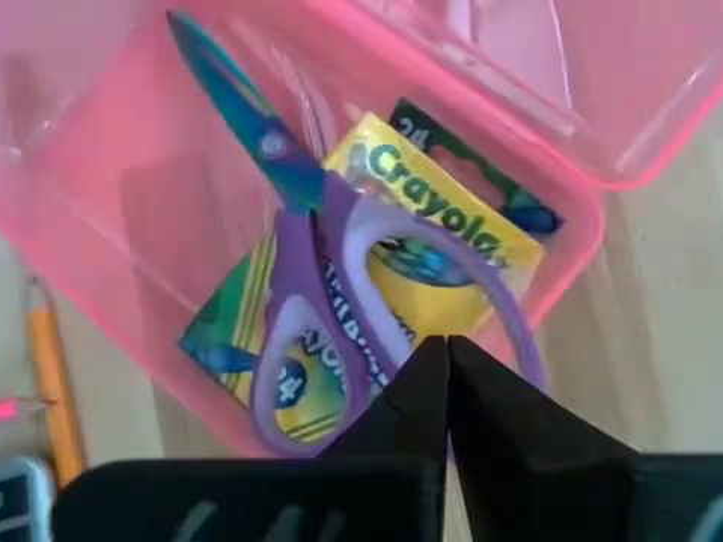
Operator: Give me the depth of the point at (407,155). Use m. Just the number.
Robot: 0.157
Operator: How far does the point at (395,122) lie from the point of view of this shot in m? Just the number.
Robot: 0.180
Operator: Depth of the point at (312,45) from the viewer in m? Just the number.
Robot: 0.193
